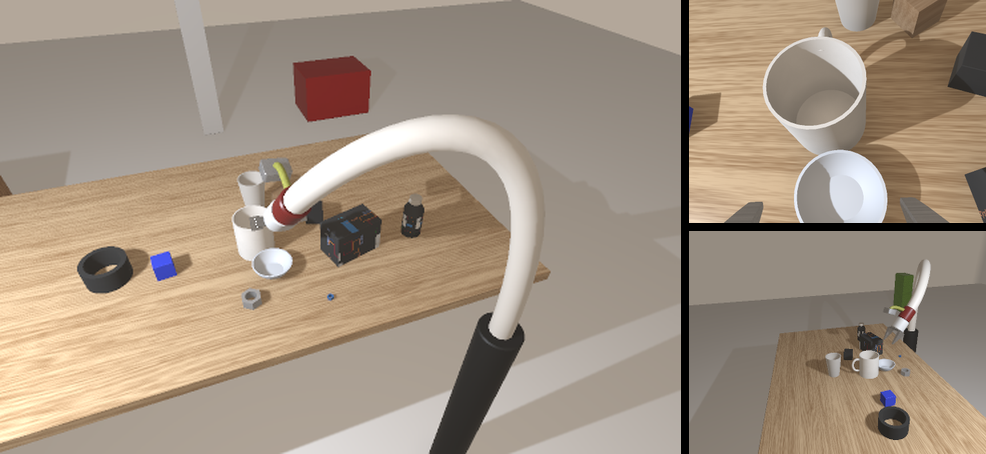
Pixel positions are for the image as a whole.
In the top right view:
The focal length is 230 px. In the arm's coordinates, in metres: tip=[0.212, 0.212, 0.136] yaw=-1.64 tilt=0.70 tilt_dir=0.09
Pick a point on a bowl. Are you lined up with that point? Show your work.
Bowl: pixel (840, 198)
Going straight down, the gripper lands at: (848, 206)
Error right in the image: about -0.008 m
Error up in the image: about 0.007 m
Image right, in the arm's axes = (cos(yaw), sin(yaw)) = (cos(-1.64), sin(-1.64)) = (-0.069, -0.998)
Image up, in the arm's axes = (-sin(yaw), cos(yaw)) = (0.998, -0.069)
Move = error right * image right + error up * image up = -0.008 * (-0.069, -0.998) + 0.007 * (0.998, -0.069) = (0.008, 0.008) m
New position = tip + move = (0.212, 0.212) + (0.008, 0.008) = (0.220, 0.220) m
Distance to move = sqrt(0.008^2 + 0.008^2) = 0.011 m
Lined up (within 0.02 m)? 0.011 < 0.02, so yes
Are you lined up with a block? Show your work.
Block: pixel (983, 64)
Going straight down, the gripper lands at: (848, 206)
Error right in the image: about 0.145 m
Error up in the image: about 0.128 m
Image right, in the arm's axes = (cos(yaw), sin(yaw)) = (cos(-1.64), sin(-1.64)) = (-0.069, -0.998)
Image up, in the arm's axes = (-sin(yaw), cos(yaw)) = (0.998, -0.069)
Move = error right * image right + error up * image up = 0.145 * (-0.069, -0.998) + 0.128 * (0.998, -0.069) = (0.118, -0.154) m
New position = tip + move = (0.212, 0.212) + (0.118, -0.154) = (0.330, 0.058) m
Distance to move = sqrt(0.118^2 + (-0.154)^2) = 0.194 m
Lined up (within 0.02 m)? 0.194 >= 0.02, so no
